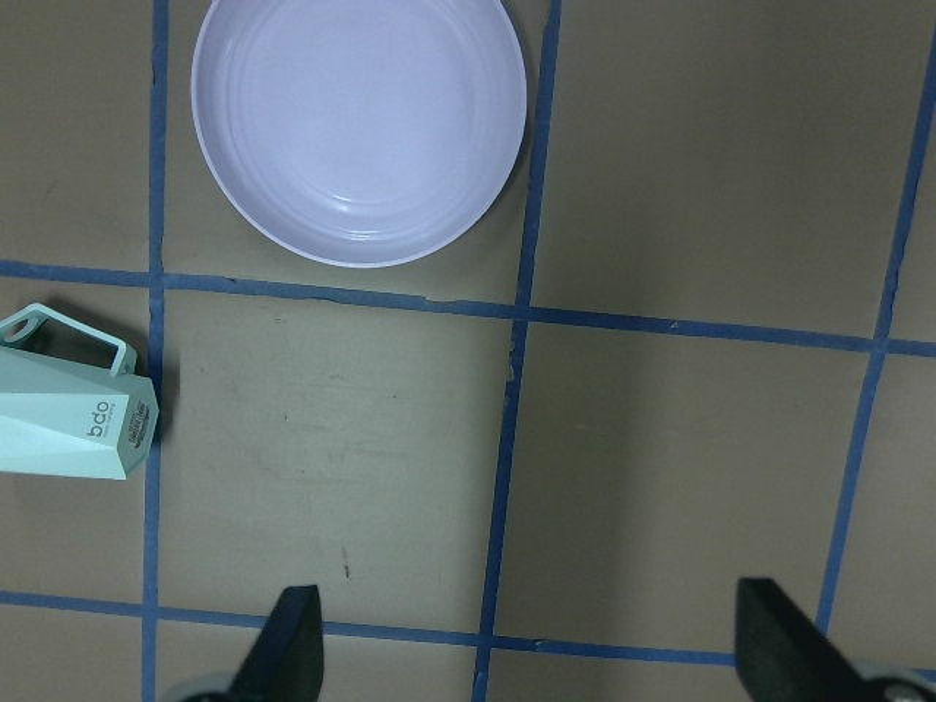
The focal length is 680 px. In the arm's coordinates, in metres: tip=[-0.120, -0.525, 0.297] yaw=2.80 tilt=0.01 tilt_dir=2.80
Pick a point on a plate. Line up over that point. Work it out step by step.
Plate: at (359, 123)
Where the gripper would land: (488, 388)
Error right in the image ≈ -0.079 m
Error up in the image ≈ 0.172 m
Image right, in the arm's axes = (cos(yaw), sin(yaw)) = (cos(2.80), sin(2.80)) = (-0.942, 0.335)
Image up, in the arm's axes = (-sin(yaw), cos(yaw)) = (-0.335, -0.942)
Move = error right × image right + error up × image up = -0.079 × (-0.942, 0.335) + 0.172 × (-0.335, -0.942) = (0.017, -0.188) m
Target = tip + move = (-0.120, -0.525) + (0.017, -0.188) = (-0.103, -0.713) m
Length of the move = √(0.017² + (-0.188)²) = 0.189 m
Lined up before the move (within 0.02 m)? 0.189 ≥ 0.02, so no
